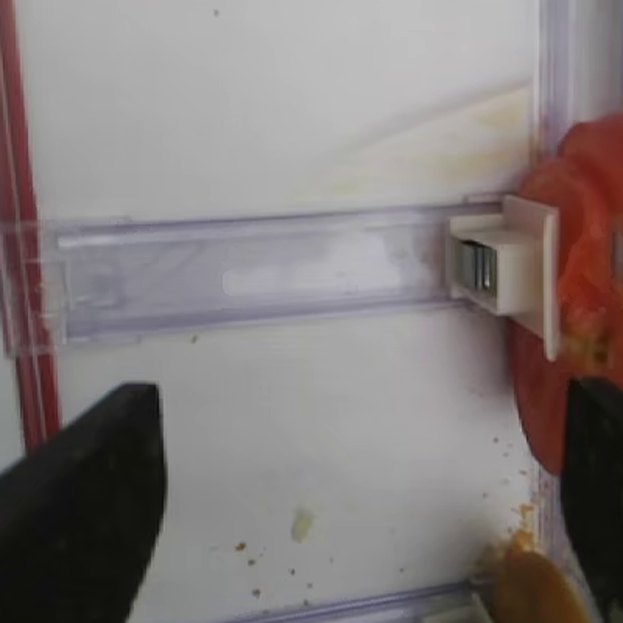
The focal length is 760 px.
**Question:** Is the red strip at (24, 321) within a radius of 6.4 centimetres around the gripper fingertips? True or false?
**Answer:** False.

